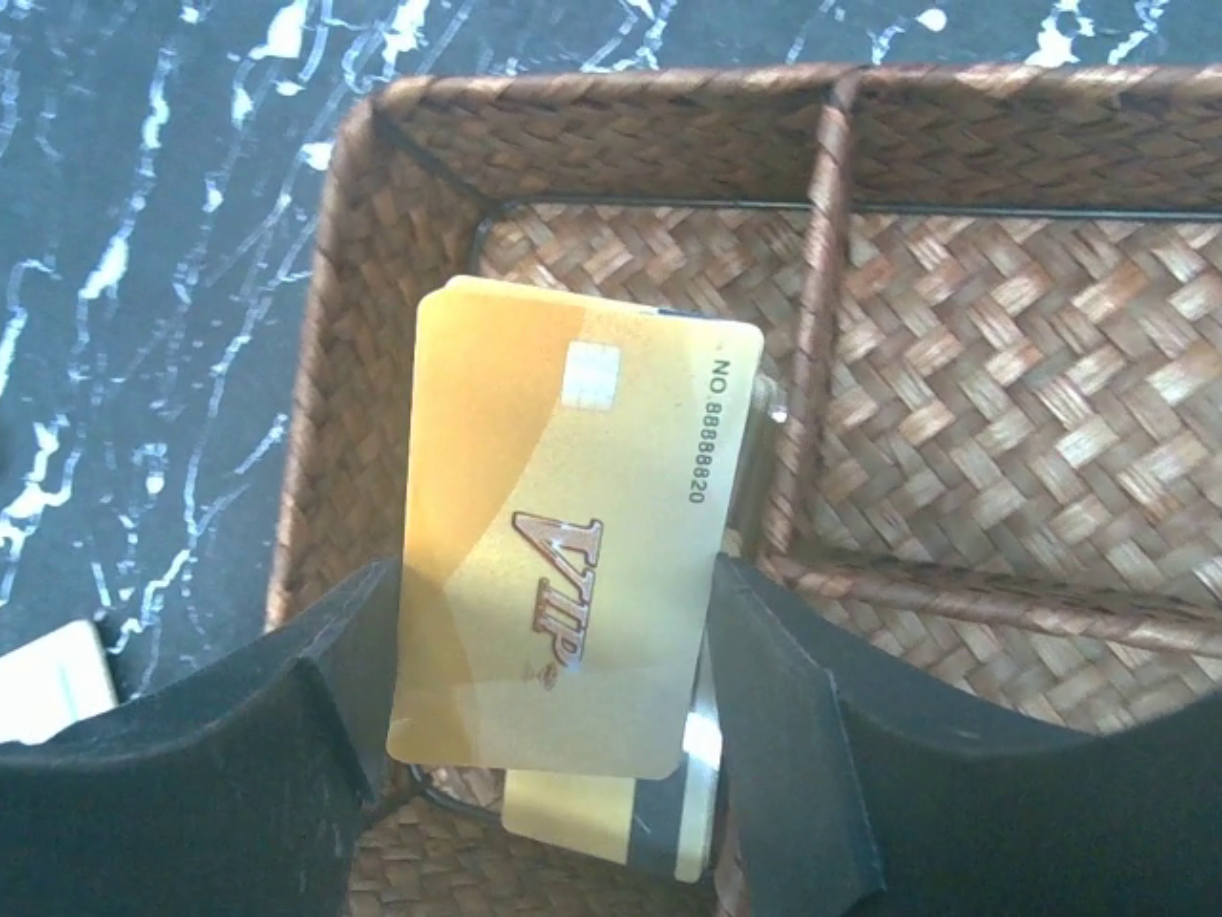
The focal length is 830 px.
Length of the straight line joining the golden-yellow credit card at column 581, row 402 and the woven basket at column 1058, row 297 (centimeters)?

14.4 centimeters.

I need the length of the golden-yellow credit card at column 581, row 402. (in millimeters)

84 millimeters.

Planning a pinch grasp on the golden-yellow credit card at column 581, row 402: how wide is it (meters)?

0.053 meters.

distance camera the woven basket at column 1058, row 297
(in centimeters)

20.6 centimeters.

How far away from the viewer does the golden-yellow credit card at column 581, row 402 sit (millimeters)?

135 millimeters.

